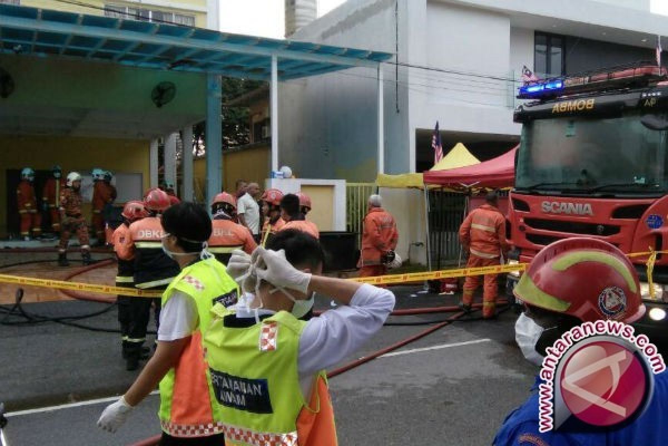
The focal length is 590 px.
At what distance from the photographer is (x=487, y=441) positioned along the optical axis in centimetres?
420

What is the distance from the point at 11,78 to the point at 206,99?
457 centimetres

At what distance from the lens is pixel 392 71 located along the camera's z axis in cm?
1436

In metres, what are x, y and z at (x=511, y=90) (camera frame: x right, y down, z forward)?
(4.71, -3.52, 15.54)

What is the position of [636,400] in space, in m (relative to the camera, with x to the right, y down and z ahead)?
(0.52, 0.30, 1.00)

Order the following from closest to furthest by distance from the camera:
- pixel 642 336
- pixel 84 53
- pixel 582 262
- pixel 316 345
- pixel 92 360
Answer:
pixel 642 336 < pixel 582 262 < pixel 316 345 < pixel 92 360 < pixel 84 53

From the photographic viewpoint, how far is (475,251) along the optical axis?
8398mm

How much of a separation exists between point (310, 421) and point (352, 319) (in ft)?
1.14

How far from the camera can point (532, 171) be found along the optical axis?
7.03 metres

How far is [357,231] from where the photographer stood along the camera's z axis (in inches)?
547

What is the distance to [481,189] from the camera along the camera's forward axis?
1185 cm

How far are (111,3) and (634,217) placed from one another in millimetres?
17668

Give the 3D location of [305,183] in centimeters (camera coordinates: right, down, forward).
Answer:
(-62, -85, 1277)

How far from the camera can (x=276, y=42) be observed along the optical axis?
488 inches

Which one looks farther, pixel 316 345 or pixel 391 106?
pixel 391 106

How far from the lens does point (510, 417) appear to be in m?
1.31

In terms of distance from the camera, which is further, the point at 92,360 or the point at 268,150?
the point at 268,150

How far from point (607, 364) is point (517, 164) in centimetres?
662

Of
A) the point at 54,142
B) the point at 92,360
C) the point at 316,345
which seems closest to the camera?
the point at 316,345

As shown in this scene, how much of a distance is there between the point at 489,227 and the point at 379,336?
2270 mm

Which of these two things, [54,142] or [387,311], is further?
[54,142]

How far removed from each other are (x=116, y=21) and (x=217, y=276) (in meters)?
9.82

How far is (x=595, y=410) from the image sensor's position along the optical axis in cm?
102
